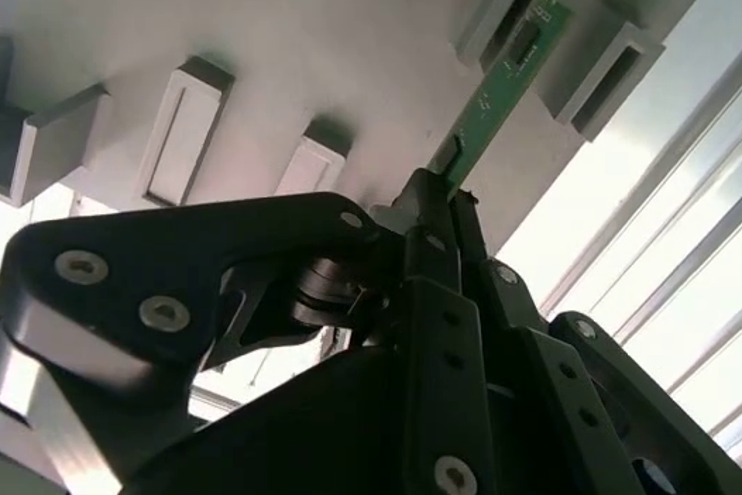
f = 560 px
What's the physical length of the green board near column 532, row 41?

5.4 cm

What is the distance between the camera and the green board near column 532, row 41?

14.9 cm

